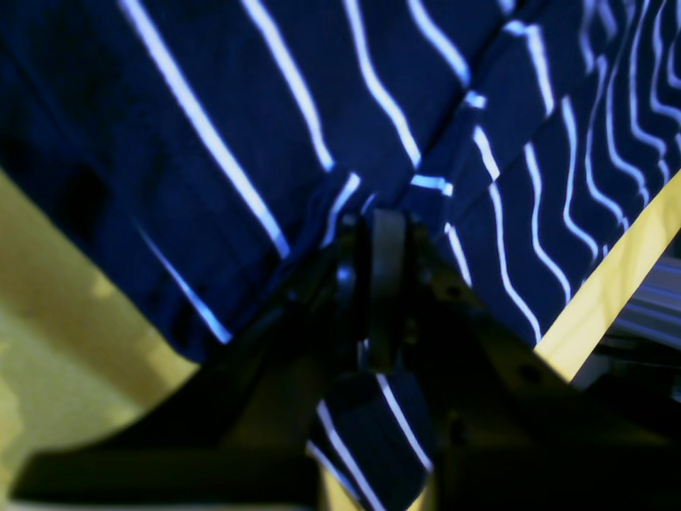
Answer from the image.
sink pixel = not in this picture
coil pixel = can't see any coil
